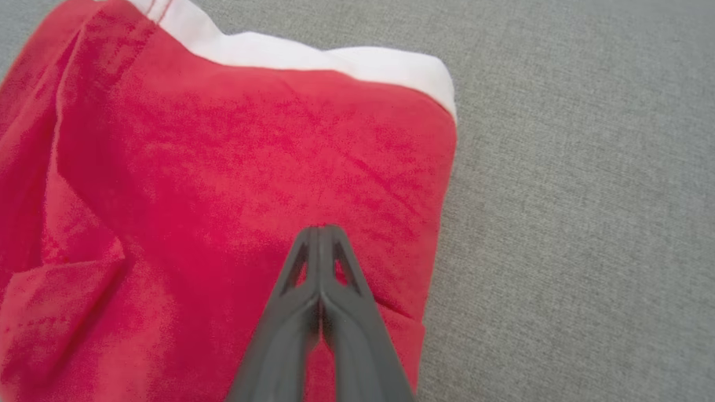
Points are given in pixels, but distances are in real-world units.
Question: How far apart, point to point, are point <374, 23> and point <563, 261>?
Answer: A straight line from point <374, 23> to point <563, 261> would be 14.7cm long.

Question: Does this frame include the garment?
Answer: yes

